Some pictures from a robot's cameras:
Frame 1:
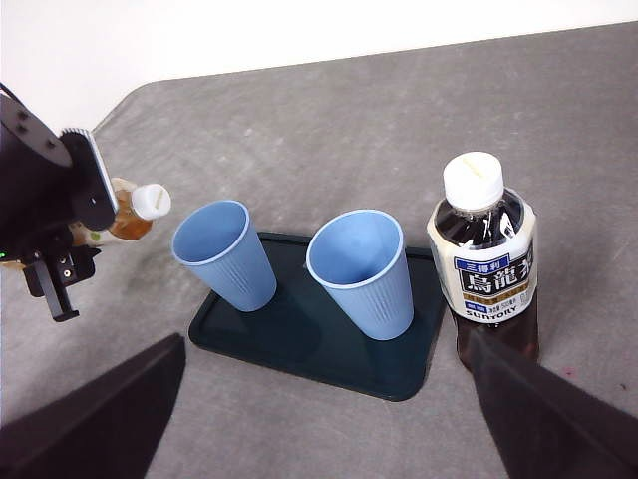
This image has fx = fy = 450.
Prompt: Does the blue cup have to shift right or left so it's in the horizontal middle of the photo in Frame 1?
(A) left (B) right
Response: B

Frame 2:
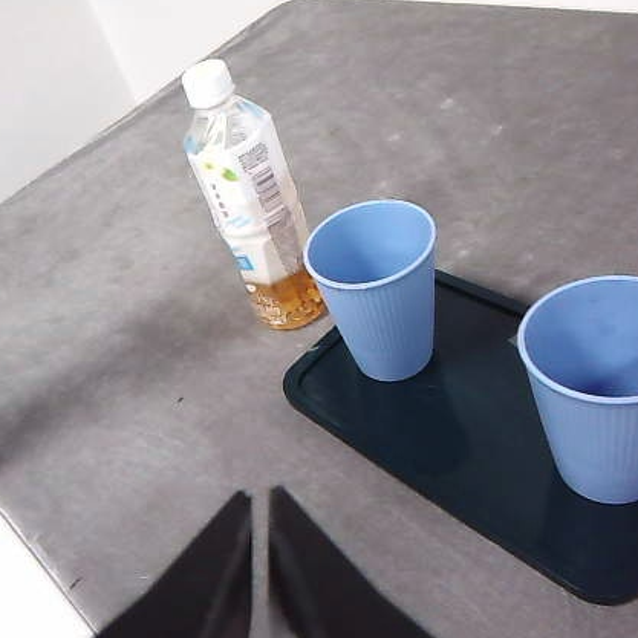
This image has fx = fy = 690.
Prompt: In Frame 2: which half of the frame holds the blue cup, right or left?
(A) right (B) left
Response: A

